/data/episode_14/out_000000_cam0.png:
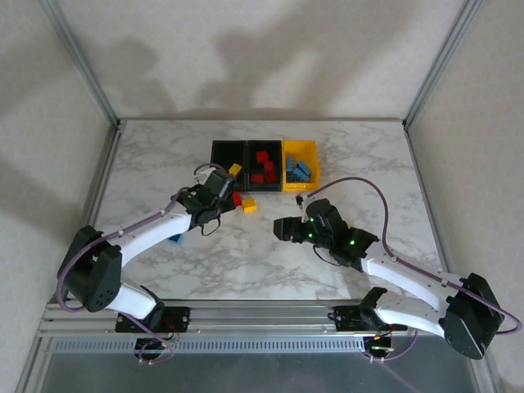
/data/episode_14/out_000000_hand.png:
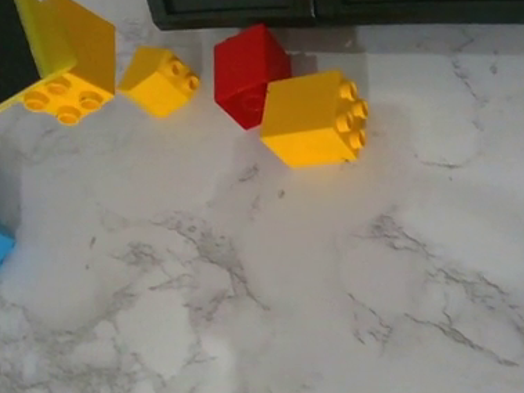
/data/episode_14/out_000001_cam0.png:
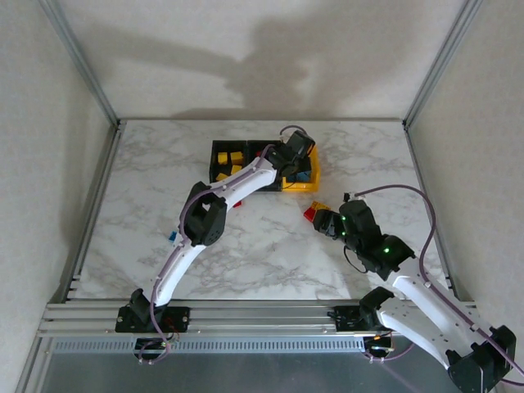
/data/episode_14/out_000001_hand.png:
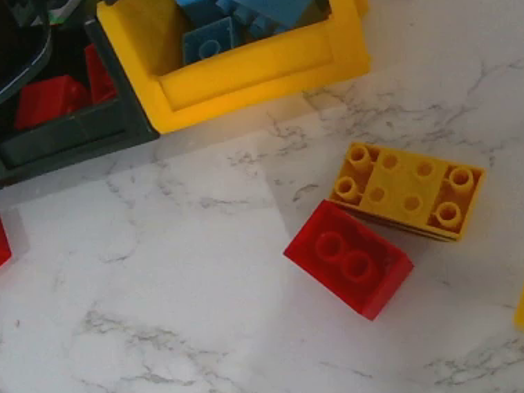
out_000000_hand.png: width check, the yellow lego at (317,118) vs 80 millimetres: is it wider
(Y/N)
N

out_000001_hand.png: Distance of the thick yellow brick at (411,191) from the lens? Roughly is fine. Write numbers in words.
two hundred thirty-seven millimetres

